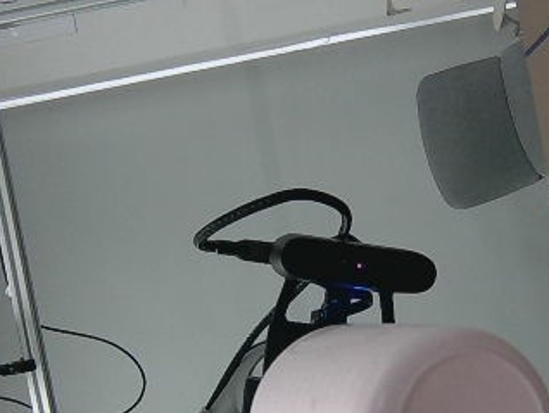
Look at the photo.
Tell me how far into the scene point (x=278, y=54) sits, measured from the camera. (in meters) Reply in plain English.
Point (x=278, y=54) sits about 2.43 meters away.
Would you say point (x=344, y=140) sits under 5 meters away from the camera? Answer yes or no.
yes
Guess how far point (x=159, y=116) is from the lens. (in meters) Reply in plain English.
The depth is 2.44 meters.
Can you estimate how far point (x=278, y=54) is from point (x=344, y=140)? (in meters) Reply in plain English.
0.32 meters
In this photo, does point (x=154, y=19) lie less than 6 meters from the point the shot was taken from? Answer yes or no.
yes
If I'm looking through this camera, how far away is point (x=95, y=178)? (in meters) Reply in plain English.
Maybe 2.44 meters.
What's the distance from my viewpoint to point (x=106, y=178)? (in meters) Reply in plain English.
Close to 2.44 meters.
